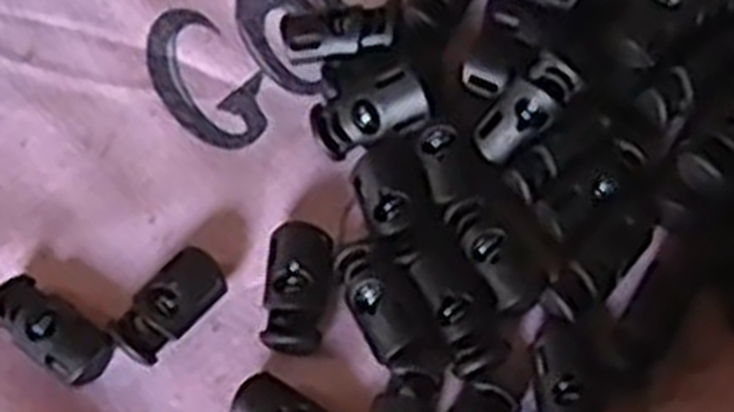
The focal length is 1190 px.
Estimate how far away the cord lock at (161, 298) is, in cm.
26.1
